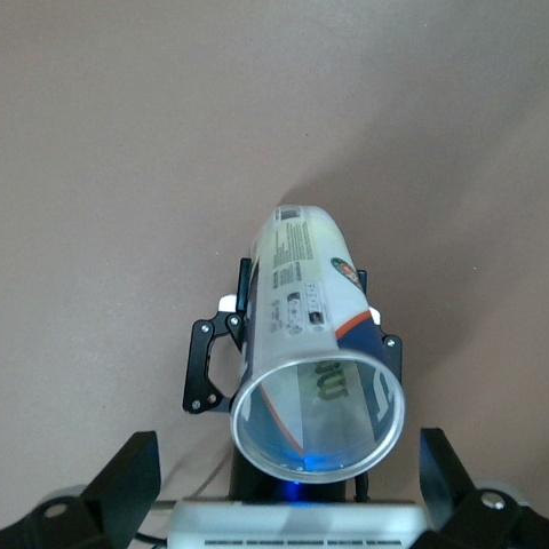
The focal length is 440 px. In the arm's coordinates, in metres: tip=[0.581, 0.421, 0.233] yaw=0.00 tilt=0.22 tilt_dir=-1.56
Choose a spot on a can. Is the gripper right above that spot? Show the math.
Can: at (318, 412)
Where the gripper would land: (294, 372)
Gap right in the picture: about 0.011 m
Gap up in the picture: about -0.019 m
Picture right, in the arm's axes = (cos(yaw), sin(yaw)) = (cos(0.00), sin(0.00)) = (1.000, 0.000)
Picture up, in the arm's axes = (-sin(yaw), cos(yaw)) = (0.000, 1.000)
Move = gap right * picture right + gap up * picture up = 0.011 * (1.000, 0.000) + (-0.019) * (0.000, 1.000) = (0.011, -0.019) m
New position = tip + move = (0.581, 0.421) + (0.011, -0.019) = (0.592, 0.402) m
Length of the move = sqrt(0.011^2 + (-0.019)^2) = 0.022 m
Lined up (within 0.02 m)? 0.022 >= 0.02, so no
